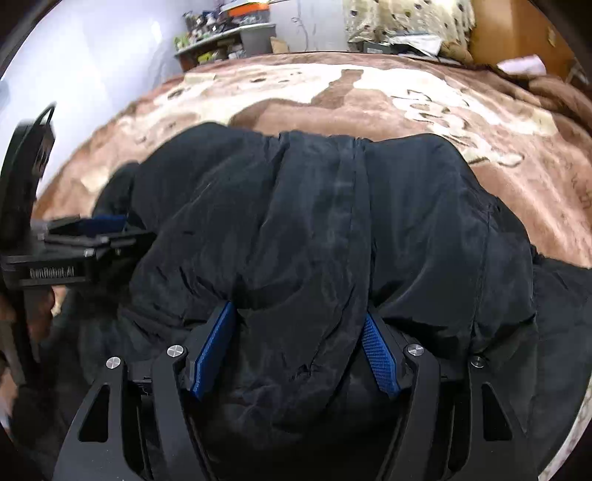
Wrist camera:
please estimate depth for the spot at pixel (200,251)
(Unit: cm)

roughly 12.7 centimeters

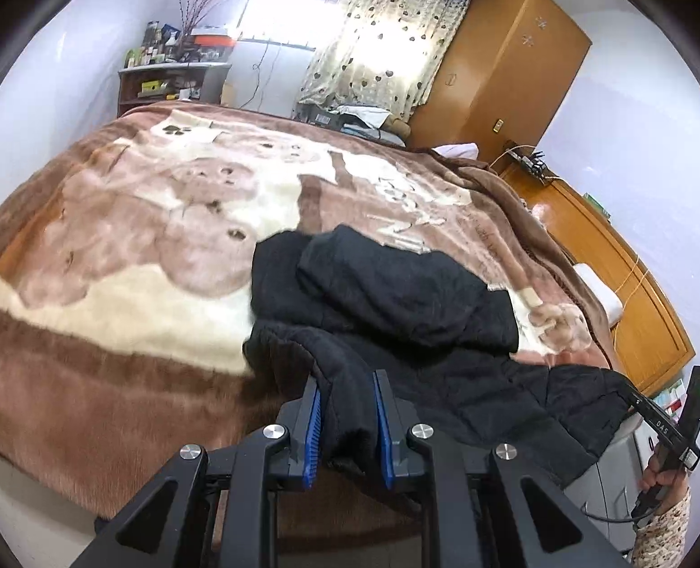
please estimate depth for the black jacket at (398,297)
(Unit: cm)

roughly 40.0 centimeters

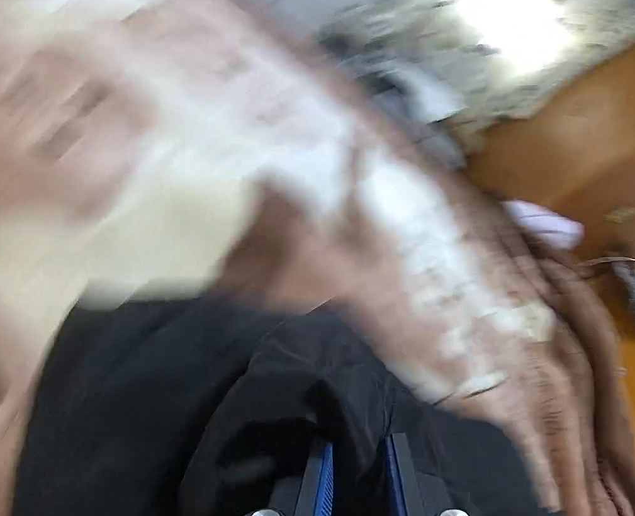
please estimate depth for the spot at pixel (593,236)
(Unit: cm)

roughly 111.6 centimeters

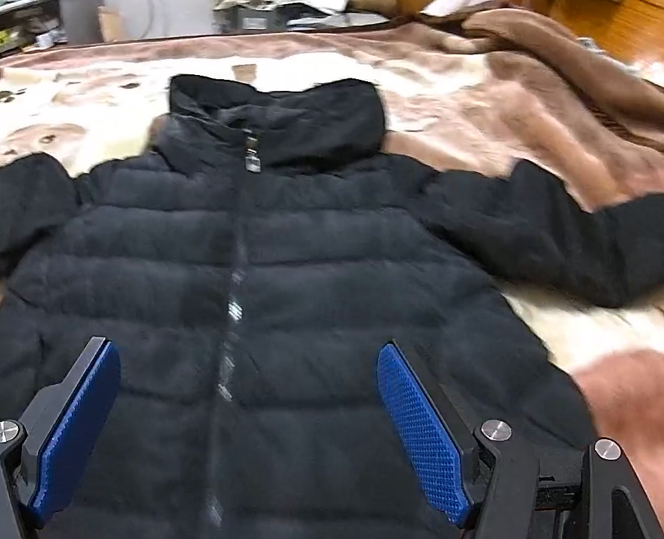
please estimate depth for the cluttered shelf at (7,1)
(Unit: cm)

roughly 130.4 centimeters

